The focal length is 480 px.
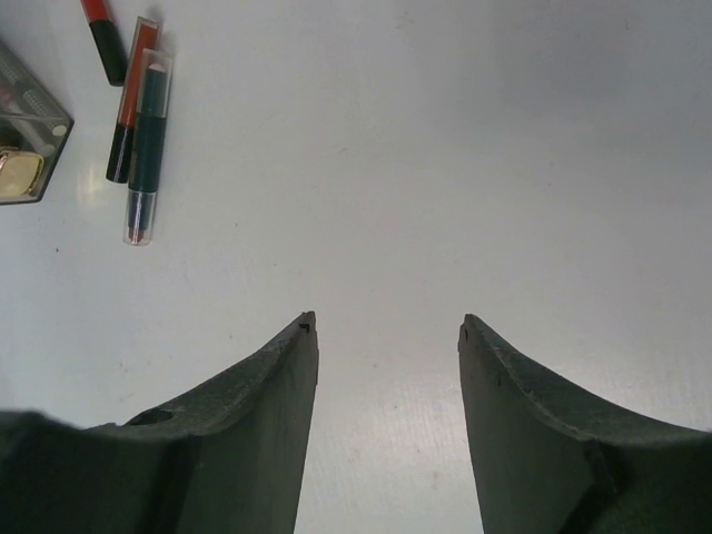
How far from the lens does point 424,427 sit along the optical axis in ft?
0.856

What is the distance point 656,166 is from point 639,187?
11 mm

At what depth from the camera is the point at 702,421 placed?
7.67 inches

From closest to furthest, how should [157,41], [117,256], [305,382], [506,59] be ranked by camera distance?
[305,382], [506,59], [157,41], [117,256]

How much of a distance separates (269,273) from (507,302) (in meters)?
0.142

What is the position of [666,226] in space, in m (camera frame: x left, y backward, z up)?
(-0.130, -0.190, 0.017)

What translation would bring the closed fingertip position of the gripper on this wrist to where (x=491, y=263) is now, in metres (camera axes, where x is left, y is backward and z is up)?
(-0.055, -0.080, 0.019)

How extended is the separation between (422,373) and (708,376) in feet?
0.432

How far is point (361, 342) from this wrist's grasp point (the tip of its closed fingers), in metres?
0.124

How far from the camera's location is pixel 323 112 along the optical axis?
10.19 inches

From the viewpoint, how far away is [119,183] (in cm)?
32.8

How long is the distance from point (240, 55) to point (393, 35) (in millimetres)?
95

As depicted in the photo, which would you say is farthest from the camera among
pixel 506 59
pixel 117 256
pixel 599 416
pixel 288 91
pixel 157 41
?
pixel 117 256

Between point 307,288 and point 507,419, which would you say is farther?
point 307,288

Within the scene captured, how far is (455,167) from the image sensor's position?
229 millimetres

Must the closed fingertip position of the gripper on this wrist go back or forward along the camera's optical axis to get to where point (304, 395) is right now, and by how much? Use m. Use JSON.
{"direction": "back", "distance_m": 0.025}

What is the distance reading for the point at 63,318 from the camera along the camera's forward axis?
399mm

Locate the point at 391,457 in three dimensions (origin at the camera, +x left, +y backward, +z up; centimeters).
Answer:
(-2.1, -27.4, -11.0)

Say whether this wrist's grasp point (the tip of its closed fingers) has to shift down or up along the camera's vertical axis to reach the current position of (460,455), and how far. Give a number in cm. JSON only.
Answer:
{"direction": "down", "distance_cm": 8.4}

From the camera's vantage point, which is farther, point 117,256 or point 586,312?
point 117,256

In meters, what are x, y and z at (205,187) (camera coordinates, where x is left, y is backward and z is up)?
(0.093, -0.307, 0.050)

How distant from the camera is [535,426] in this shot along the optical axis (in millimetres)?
70

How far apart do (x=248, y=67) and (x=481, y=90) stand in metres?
0.136

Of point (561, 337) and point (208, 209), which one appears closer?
point (561, 337)

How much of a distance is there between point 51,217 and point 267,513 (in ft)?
1.233

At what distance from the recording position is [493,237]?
0.741 feet

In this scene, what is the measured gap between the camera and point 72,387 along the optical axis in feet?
1.343
